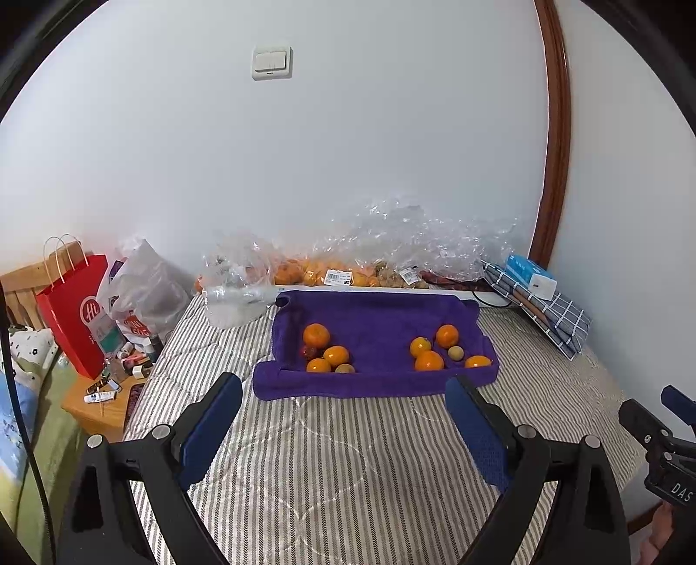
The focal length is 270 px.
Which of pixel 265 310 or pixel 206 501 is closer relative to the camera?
pixel 206 501

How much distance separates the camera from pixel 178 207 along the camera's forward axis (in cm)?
54.4

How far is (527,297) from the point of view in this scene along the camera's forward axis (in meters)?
0.469

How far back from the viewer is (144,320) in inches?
19.52

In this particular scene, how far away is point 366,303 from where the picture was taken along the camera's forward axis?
0.506 meters

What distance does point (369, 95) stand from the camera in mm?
467

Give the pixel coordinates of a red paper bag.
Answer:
[74,313]

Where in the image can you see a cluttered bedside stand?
(109, 391)

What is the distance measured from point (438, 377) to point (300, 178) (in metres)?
0.492

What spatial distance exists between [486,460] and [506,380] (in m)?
0.376

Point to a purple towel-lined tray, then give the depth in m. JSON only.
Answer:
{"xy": [374, 313], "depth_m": 0.500}

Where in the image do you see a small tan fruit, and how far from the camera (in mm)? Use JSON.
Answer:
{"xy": [456, 353], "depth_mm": 386}

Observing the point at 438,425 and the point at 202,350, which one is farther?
the point at 202,350

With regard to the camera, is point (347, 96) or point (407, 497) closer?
point (407, 497)

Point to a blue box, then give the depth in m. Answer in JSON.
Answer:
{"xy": [531, 278], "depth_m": 0.513}

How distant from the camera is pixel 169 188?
51.5cm

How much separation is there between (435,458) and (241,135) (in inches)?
27.01

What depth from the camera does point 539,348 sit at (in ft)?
1.408

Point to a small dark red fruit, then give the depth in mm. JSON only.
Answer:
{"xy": [310, 352], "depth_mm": 384}

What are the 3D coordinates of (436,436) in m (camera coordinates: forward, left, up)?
(0.290, -0.117, -0.170)

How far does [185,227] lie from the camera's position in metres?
0.573

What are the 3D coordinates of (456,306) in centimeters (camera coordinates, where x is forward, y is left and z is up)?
(49.2, -22.1, -1.0)

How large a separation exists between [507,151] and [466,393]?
74.7cm
